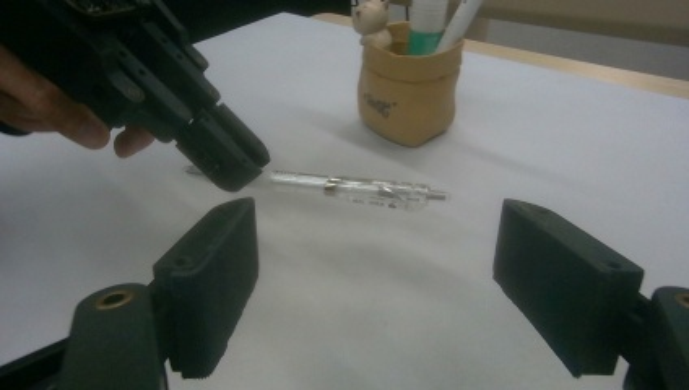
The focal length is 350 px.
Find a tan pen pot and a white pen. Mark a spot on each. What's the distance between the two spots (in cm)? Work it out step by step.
Tan pen pot: pixel (408, 83), depth: about 25.8 cm
White pen: pixel (460, 21), depth: about 25.1 cm
Gap across the image: about 5.6 cm
Depth gap = 25.8 - 25.1 = 0.7 cm
Distance = sqrt(gap across the image^2 + depth gap^2) = sqrt(5.6^2 + 0.7^2) = 5.6 cm
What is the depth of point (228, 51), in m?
0.494
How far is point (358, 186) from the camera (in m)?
0.195
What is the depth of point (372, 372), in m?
0.165
